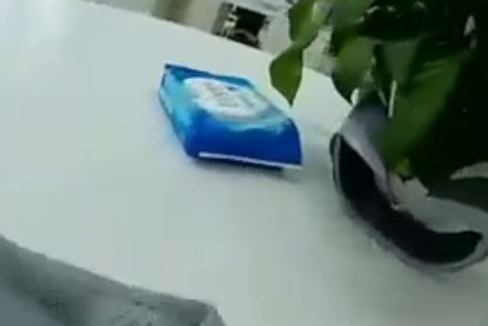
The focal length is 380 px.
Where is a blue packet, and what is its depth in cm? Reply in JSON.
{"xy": [223, 120], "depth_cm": 31.2}
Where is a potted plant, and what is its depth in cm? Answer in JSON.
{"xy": [476, 63], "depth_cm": 18.5}
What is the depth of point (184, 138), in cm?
31.7
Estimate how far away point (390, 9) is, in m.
0.27
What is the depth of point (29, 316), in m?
0.13
